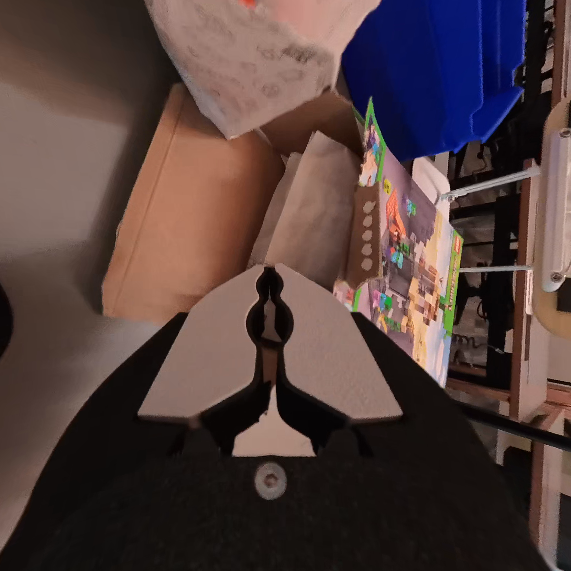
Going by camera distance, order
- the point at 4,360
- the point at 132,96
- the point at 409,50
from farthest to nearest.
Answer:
the point at 409,50
the point at 132,96
the point at 4,360

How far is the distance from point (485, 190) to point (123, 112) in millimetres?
3498

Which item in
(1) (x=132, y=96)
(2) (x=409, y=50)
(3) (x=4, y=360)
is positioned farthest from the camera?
(2) (x=409, y=50)

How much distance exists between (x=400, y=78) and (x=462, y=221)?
2.226 meters

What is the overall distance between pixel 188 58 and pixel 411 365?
17.0cm

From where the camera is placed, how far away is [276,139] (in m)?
0.259

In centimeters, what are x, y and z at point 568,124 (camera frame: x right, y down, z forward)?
(37.7, -21.6, 39.3)

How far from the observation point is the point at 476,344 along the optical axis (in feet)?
4.690

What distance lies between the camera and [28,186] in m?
0.152

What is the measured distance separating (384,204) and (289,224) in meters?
0.081

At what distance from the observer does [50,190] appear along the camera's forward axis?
0.523 feet

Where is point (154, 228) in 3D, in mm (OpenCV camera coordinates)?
(-98, -42, 200)

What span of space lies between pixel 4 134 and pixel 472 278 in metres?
3.367

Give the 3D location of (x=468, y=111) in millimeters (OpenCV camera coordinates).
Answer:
(182, -174, 288)

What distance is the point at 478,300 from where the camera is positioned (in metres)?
2.925

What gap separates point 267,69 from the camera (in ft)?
0.397

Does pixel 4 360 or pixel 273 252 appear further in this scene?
pixel 273 252

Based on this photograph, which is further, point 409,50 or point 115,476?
point 409,50

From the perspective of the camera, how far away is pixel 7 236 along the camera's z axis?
14.7 centimetres

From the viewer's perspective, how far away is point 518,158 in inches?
61.39

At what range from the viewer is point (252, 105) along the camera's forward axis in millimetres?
162

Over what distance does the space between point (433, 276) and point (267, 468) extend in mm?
310

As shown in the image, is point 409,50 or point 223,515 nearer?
point 223,515
